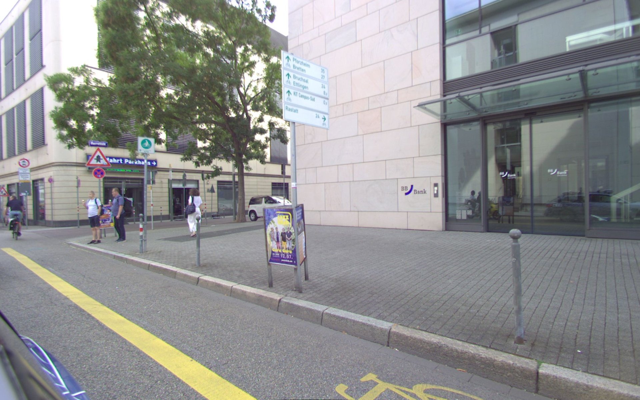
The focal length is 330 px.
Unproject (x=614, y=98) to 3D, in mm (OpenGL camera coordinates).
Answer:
(7157, 2343, -7949)

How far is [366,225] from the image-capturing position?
12.3 metres

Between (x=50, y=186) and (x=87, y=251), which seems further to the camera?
(x=50, y=186)

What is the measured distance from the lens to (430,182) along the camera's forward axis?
1064 cm

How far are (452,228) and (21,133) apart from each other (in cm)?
3349

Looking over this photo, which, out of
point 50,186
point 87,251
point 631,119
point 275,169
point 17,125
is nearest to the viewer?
point 87,251

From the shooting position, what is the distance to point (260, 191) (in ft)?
121

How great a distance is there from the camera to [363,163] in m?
12.3

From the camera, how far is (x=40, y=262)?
860 cm

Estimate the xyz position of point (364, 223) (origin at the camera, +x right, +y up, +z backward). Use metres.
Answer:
(1.83, -0.89, -12.33)

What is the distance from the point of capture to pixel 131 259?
27.5 ft

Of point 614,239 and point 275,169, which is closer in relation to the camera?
point 614,239

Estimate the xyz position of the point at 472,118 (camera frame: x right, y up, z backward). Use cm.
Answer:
(475, 237, -1002)

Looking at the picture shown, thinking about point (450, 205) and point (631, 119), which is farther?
point (631, 119)

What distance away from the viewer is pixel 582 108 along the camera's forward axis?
8452 millimetres

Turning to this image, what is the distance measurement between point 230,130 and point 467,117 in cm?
1297

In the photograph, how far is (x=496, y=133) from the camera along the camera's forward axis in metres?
26.4

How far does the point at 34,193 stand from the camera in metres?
25.8

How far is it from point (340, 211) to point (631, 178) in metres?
19.6

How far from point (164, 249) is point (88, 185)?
18471mm

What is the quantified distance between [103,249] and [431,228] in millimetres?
10246

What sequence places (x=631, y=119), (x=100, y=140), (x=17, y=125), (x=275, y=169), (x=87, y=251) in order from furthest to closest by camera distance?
1. (x=275, y=169)
2. (x=17, y=125)
3. (x=631, y=119)
4. (x=100, y=140)
5. (x=87, y=251)

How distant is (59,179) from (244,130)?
14.6 metres
